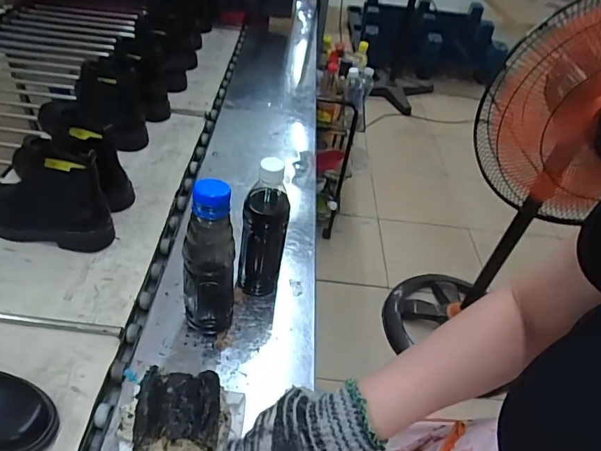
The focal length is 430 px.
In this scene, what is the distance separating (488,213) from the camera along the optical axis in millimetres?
1883

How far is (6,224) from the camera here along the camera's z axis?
2.117 feet

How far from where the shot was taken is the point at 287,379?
0.53 metres

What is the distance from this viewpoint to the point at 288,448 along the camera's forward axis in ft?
1.19

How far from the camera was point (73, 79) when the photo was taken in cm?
108.2

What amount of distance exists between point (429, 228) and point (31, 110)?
1500mm

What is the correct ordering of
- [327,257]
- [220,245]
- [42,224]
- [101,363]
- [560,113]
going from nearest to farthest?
[220,245] < [101,363] < [42,224] < [560,113] < [327,257]

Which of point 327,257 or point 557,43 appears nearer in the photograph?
point 557,43

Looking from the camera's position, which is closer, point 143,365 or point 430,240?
point 143,365

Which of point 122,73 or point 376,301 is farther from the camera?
point 376,301

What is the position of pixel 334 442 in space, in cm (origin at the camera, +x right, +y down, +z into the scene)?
(2.7, 18.1, 36.4)

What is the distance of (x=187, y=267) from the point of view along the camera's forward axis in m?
0.49

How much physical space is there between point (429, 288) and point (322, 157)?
0.61 m

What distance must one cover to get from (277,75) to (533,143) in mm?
655

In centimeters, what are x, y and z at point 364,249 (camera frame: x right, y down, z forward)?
(26.4, 10.0, 182.4)

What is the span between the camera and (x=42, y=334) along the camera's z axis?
568 mm

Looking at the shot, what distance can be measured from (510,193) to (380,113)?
154.1 centimetres

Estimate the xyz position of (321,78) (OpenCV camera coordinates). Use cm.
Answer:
(6.6, -47.5, 140.7)

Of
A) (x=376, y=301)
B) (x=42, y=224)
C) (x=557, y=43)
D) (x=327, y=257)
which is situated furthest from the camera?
(x=327, y=257)

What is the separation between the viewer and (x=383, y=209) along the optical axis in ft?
6.17

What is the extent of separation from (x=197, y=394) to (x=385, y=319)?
1204 millimetres

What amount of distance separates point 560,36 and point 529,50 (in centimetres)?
8.5

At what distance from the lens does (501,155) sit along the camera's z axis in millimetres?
934
